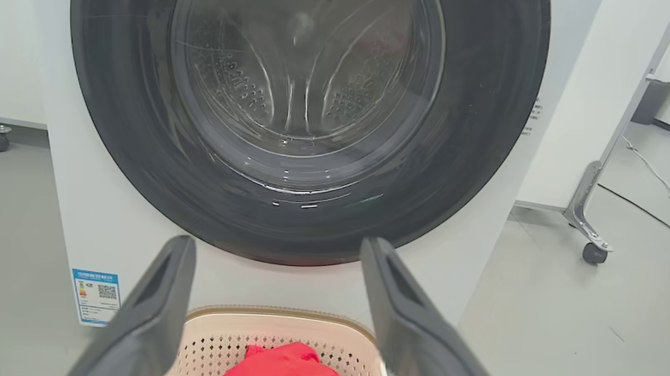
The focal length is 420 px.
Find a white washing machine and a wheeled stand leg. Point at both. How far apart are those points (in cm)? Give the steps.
White washing machine: at (314, 32), depth ≈ 47.2 cm
Wheeled stand leg: at (595, 252), depth ≈ 104.3 cm
Difference across the image ≈ 82.8 cm
Depth difference = 104.3 − 47.2 = 57.1 cm
Total distance = √(difference across the image² + depth difference²) = √(82.8² + 57.1²) = 100.6 cm
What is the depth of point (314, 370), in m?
0.50
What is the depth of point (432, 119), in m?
0.47
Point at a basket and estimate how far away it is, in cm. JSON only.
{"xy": [223, 329], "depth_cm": 55.3}
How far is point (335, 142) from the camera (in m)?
0.52
